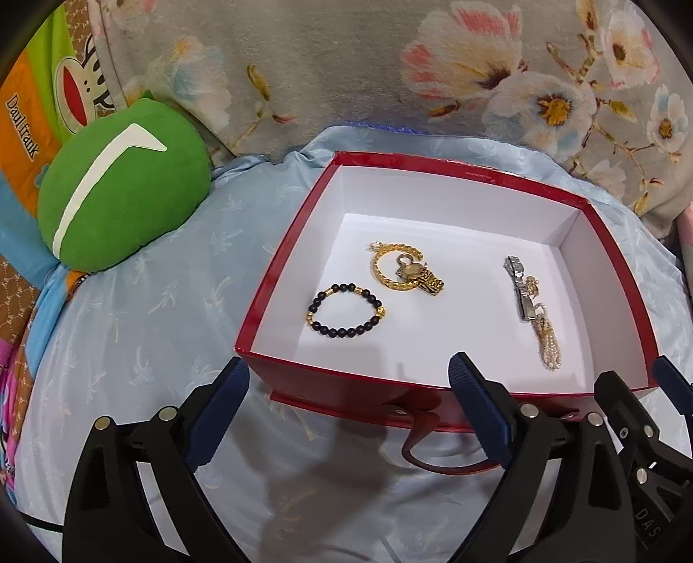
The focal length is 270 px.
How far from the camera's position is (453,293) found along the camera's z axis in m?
0.25

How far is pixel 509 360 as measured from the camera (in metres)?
0.20

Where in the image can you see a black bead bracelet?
[345,311]

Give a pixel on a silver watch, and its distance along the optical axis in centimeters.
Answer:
(520,288), 24.6 centimeters

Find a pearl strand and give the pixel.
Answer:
(549,344)

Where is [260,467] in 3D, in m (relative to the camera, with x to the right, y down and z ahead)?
(-0.065, 0.142, 0.159)

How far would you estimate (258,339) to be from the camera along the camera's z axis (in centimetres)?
15.7

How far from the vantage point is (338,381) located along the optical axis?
127 mm

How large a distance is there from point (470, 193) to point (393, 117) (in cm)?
19.9

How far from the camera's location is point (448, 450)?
16.3cm

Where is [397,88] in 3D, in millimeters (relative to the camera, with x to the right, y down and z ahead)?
(76, -288, 317)

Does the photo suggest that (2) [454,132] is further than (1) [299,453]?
Yes

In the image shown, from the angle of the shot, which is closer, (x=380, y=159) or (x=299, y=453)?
(x=299, y=453)

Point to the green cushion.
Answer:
(117, 182)

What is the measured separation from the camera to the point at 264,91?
12.81 inches

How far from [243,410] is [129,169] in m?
0.39

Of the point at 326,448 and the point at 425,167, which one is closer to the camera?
the point at 326,448

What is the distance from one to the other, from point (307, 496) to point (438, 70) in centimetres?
50.0

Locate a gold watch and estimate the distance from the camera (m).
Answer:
[405, 271], 0.268 m

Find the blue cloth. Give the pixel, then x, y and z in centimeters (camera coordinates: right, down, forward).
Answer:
(143, 338), at (-22.9, 6.4, 23.2)

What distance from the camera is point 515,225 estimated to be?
0.28 meters

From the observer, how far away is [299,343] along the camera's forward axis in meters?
0.23

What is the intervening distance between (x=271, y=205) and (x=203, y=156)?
0.20m
